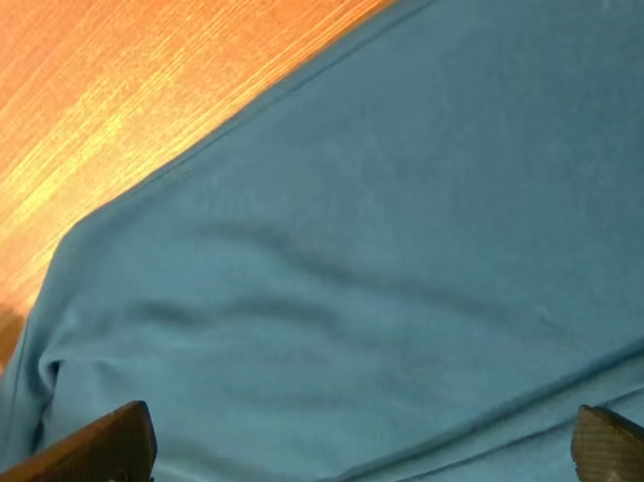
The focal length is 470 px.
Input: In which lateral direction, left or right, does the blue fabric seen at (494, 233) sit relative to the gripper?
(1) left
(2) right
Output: 2
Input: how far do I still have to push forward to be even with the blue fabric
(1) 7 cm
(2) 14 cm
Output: 2
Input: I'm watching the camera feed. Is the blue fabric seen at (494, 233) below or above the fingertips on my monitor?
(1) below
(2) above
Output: 2
